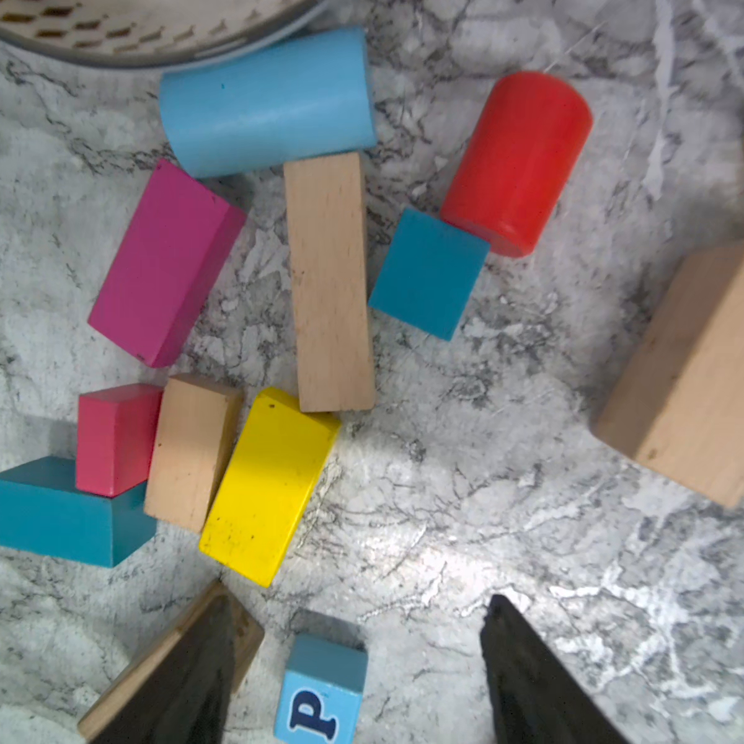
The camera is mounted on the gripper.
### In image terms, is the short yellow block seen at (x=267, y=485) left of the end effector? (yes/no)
Yes.

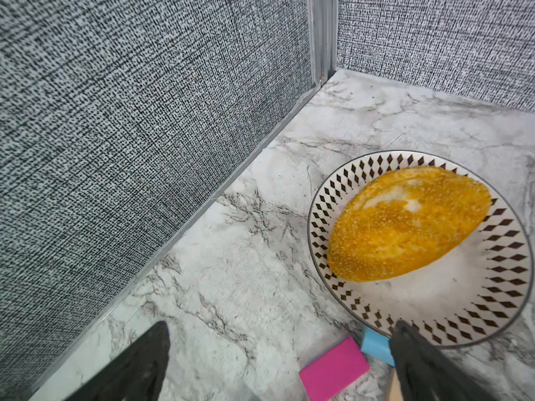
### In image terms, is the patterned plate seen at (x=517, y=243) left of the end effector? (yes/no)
No.

